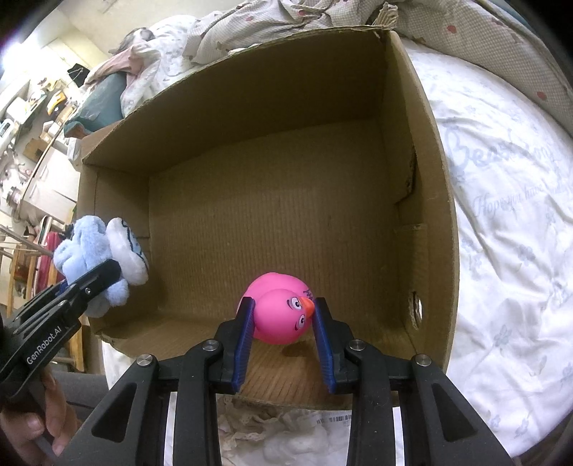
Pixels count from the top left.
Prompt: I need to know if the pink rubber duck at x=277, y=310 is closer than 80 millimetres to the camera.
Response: No.

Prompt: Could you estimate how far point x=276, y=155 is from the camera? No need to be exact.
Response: 187 millimetres from the camera.

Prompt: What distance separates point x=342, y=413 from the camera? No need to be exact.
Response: Roughly 138 millimetres from the viewpoint.

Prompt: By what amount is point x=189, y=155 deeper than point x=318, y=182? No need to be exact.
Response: Around 31 millimetres, I think.

